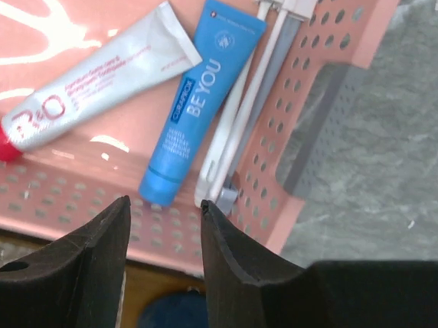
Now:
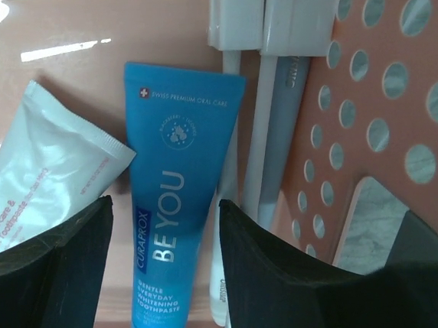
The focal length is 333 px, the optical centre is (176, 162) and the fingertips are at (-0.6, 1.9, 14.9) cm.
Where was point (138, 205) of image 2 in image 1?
[188, 75]
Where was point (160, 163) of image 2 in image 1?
[209, 54]
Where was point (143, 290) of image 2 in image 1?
[170, 135]
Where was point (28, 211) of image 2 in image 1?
[124, 68]
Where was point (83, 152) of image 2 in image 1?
[173, 48]
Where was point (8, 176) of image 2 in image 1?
[129, 39]
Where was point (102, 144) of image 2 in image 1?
[186, 48]
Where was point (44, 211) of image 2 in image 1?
[133, 71]
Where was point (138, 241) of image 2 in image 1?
[179, 100]
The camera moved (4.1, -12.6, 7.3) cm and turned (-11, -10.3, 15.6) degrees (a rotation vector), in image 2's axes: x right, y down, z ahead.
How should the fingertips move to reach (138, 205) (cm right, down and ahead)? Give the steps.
Match in image 1: (188, 75)
Lens distortion: small
Corrected for the turn = (188, 75) rotated by (11, 10.3, -15.6) degrees = (216, -8)
Parallax in y = -8 - 205 = -213 px
Pixels from centre = -8 - 162 = -170 px
Depth = (focal length × move down - pixels from centre × move ahead) / parallax = (333 × (-12.6) - (-170) × 7.3) / (-213) = (-4195.8 - (-1241)) / (-213) = -2954.8 / (-213) = 13.9 cm
Right of the camera = (x - centre x) × depth / focal length = (138 - 176) × 13.9 / 333 = -1.6 cm
Down from the camera = (y - centre y) × depth / focal length = (205 - 162) × 13.9 / 333 = 1.8 cm
From the fingertips = (right, down, depth) - fingertips = (-1.6, 1.8, 13.9) - (-0.6, 1.9, 14.9) = (-1.0, -0.1, -1.0) cm
Between the fingers? yes
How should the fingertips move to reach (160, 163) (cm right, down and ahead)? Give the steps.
Match in image 1: (209, 54)
Lens distortion: small
Corrected for the turn = (209, 54) rotated by (11, 10.3, -15.6) degrees = (233, -40)
Parallax in y = -40 - 163 = -203 px
Pixels from centre = -40 - 162 = -202 px
Depth = (focal length × move down - pixels from centre × move ahead) / parallax = (333 × (-12.6) - (-202) × 7.3) / (-203) = (-4195.8 - (-1474.6)) / (-203) = -2721.2 / (-203) = 13.4 cm
Right of the camera = (x - centre x) × depth / focal length = (160 - 176) × 13.4 / 333 = -0.6 cm
Down from the camera = (y - centre y) × depth / focal length = (163 - 162) × 13.4 / 333 = 0.0 cm
From the fingertips = (right, down, depth) - fingertips = (-0.6, 0.0, 13.4) - (-0.6, 1.9, 14.9) = (0.0, -1.9, -1.5) cm
Between the fingers? no
